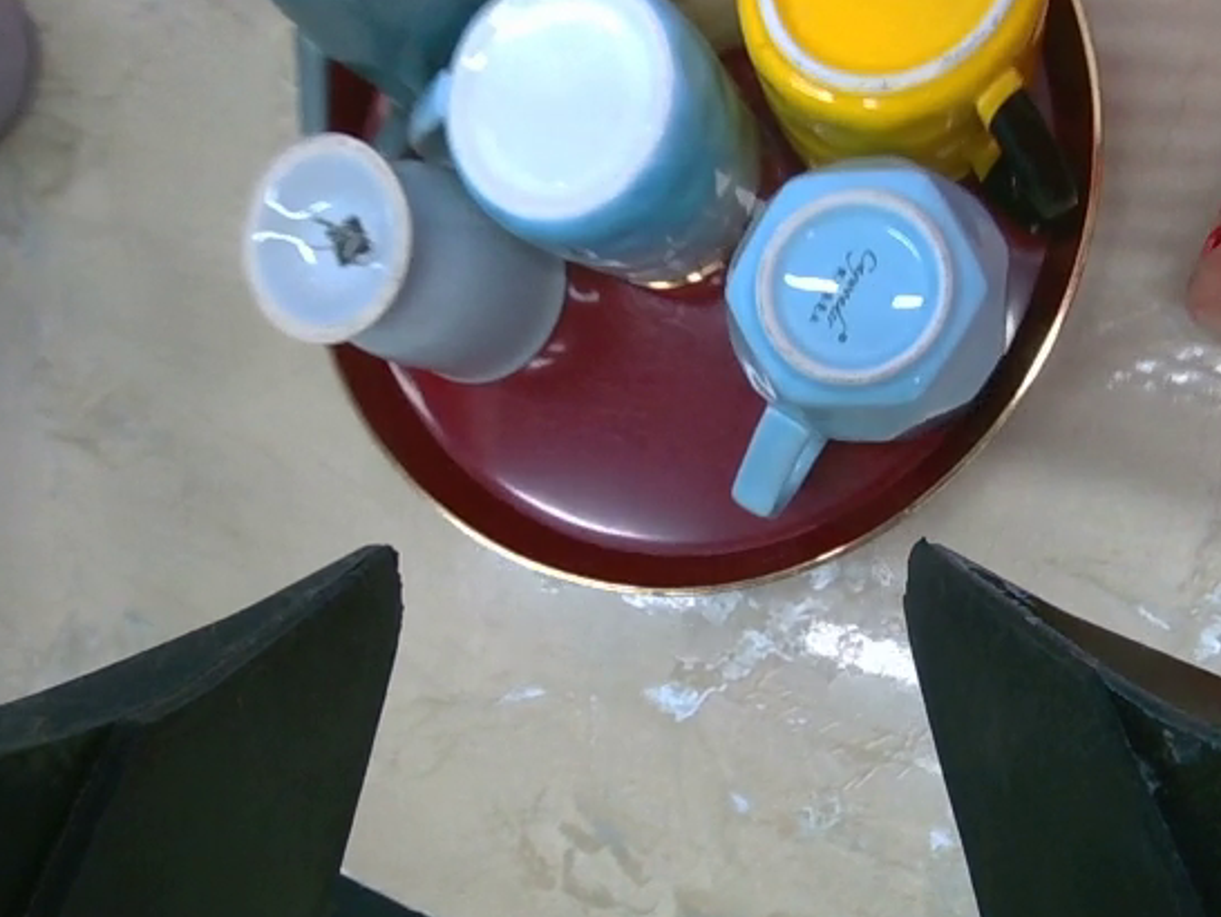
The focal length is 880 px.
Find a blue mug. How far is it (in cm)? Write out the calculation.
Pixel: (866, 294)
Edges: (864, 159), (871, 441)
Apparent span = √((871 − 864)² + (441 − 159)²) = 282 px
Real span ≈ 7.3 cm
Distance = focal length × real span / apparent span = 880 × 7.3 / 282 = 22.8 cm
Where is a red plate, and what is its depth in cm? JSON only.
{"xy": [587, 466], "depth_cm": 35.9}
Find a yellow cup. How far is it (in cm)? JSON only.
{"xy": [891, 21], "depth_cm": 23.0}
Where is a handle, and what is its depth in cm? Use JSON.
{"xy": [1029, 177], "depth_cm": 25.5}
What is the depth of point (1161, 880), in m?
0.07
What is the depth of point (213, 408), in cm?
42.1
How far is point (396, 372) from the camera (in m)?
0.38
